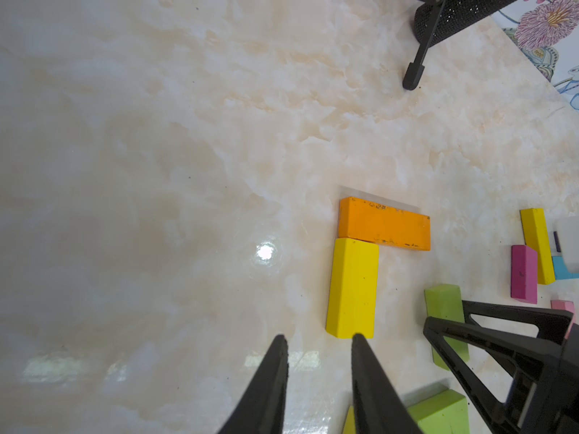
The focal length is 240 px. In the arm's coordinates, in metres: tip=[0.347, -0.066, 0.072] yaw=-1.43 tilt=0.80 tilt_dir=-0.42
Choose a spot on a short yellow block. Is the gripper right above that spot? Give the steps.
Short yellow block: pixel (352, 287)
Spot straight below the gripper: (271, 317)
Error right in the picture ≈ 0.050 m
Error up in the picture ≈ 0.015 m
Picture right, in the arm's axes = (cos(yaw), sin(yaw)) = (cos(-1.43), sin(-1.43)) = (0.140, -0.990)
Picture up, in the arm's axes = (-sin(yaw), cos(yaw)) = (0.990, 0.140)
Move = error right · picture right + error up · picture up = 0.050 · (0.140, -0.990) + 0.015 · (0.990, 0.140) = (0.022, -0.047) m
Target = tip + move = (0.347, -0.066) + (0.022, -0.047) = (0.369, -0.113) m
Distance to move = √(0.022² + (-0.047)²) = 0.052 m
Lined up (within 0.02 m)? 0.052 ≥ 0.02, so no
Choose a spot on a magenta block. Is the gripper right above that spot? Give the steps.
Magenta block: pixel (523, 272)
Spot straight below the gripper: (271, 317)
Error right in the picture ≈ 0.296 m
Error up in the picture ≈ 0.020 m
Picture right, in the arm's axes = (cos(yaw), sin(yaw)) = (cos(-1.43), sin(-1.43)) = (0.140, -0.990)
Picture up, in the arm's axes = (-sin(yaw), cos(yaw)) = (0.990, 0.140)
Move = error right · picture right + error up · picture up = 0.296 · (0.140, -0.990) + 0.020 · (0.990, 0.140) = (0.061, -0.290) m
Target = tip + move = (0.347, -0.066) + (0.061, -0.290) = (0.408, -0.356) m
Distance to move = √(0.061² + (-0.290)²) = 0.296 m
Lined up (within 0.02 m)? 0.296 ≥ 0.02, so no
